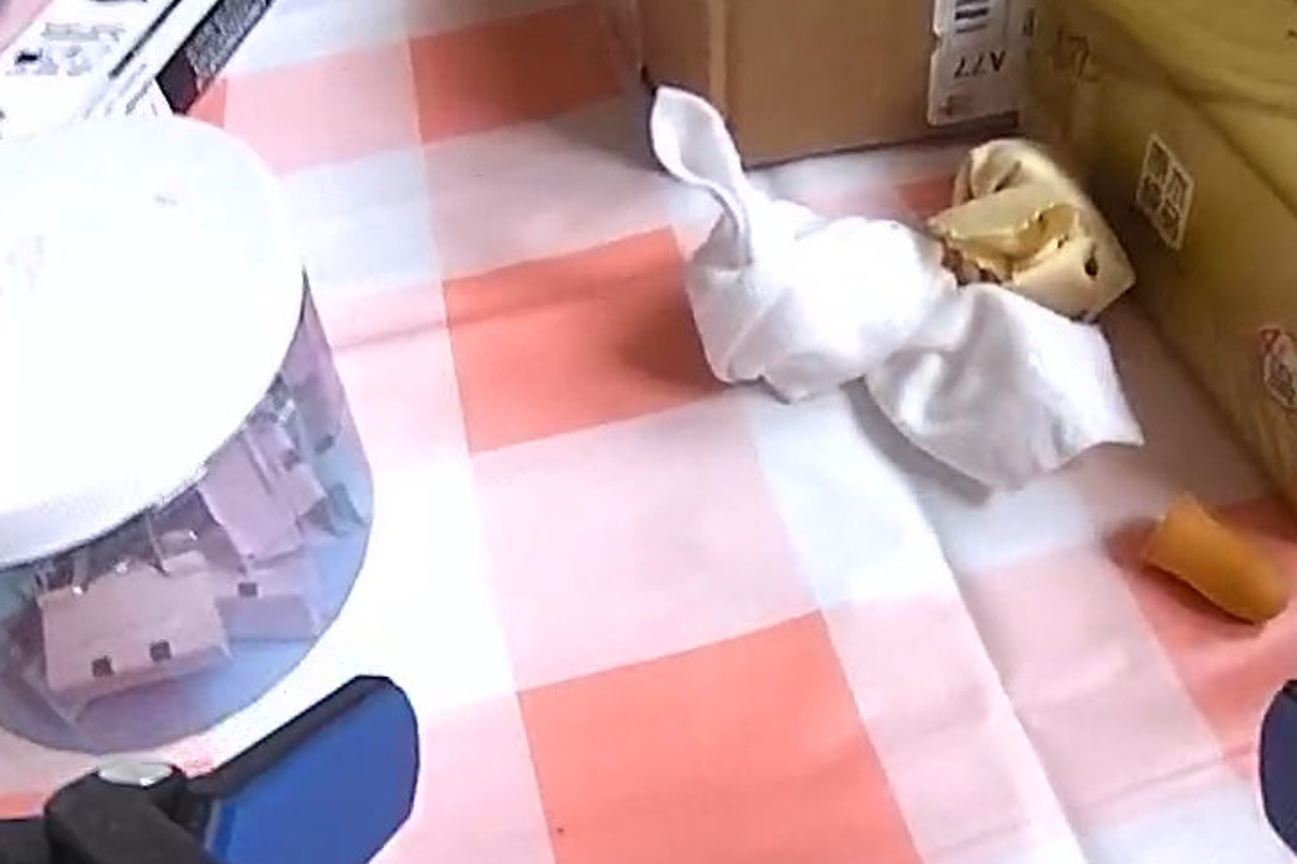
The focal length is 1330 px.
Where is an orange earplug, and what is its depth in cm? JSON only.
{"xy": [1214, 550], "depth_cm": 23.4}
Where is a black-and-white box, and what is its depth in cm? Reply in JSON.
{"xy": [143, 15], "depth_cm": 34.8}
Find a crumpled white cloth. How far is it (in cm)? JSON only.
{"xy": [892, 318], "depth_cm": 25.6}
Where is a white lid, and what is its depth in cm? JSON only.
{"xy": [90, 425], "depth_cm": 17.2}
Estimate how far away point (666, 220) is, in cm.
31.4
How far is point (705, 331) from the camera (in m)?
0.261
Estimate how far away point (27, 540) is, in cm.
16.7
